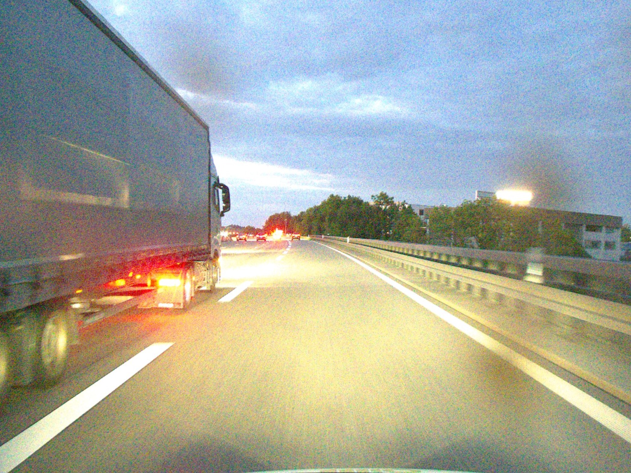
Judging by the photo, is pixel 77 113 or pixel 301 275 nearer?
pixel 77 113

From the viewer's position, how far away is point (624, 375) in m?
6.23

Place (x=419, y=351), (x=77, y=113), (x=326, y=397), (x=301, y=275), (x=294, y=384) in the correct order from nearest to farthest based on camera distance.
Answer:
(x=326, y=397) → (x=294, y=384) → (x=77, y=113) → (x=419, y=351) → (x=301, y=275)

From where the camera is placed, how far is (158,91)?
10.6m

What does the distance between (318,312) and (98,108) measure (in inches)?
235

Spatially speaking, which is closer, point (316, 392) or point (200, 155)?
point (316, 392)

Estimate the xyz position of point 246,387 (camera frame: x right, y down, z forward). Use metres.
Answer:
(-0.67, 1.41, 6.24)

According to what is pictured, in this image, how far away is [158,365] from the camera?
7334 millimetres

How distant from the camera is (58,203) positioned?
6.34 m

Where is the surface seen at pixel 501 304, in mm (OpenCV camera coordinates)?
(3664, 1270, 12441)

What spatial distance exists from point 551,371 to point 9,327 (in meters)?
5.40

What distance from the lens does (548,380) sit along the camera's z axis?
6.39 m

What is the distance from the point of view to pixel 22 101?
559cm

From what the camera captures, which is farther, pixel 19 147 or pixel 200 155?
pixel 200 155

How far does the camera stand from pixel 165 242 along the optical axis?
10.8m

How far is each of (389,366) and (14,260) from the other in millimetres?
4003

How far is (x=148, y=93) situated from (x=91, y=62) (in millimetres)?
2671

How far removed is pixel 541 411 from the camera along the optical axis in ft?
17.6

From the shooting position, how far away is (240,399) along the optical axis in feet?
18.9

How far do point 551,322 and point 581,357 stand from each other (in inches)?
114

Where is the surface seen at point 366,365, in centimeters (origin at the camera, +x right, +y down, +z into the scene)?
(59, 142, 737)

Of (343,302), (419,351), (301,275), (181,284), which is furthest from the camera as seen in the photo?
(301,275)

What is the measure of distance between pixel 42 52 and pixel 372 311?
308 inches
